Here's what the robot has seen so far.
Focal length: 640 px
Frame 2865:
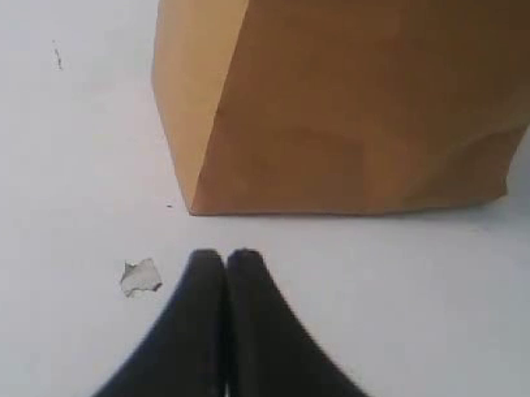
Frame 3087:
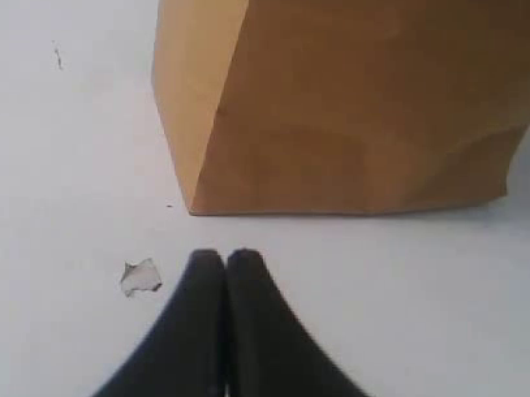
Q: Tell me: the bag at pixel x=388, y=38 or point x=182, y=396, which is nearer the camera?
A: Point x=182, y=396
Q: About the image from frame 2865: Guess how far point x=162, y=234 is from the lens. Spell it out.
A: Thirty-four centimetres
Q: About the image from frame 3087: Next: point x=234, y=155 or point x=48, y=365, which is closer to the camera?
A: Point x=48, y=365
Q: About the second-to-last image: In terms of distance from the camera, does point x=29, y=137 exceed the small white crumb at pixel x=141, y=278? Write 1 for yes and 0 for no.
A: 1
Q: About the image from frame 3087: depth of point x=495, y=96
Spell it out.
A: Thirty-two centimetres
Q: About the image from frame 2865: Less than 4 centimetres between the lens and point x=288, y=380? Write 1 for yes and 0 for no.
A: 0
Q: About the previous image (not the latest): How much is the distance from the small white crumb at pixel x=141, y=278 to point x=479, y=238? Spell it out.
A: Twenty-one centimetres
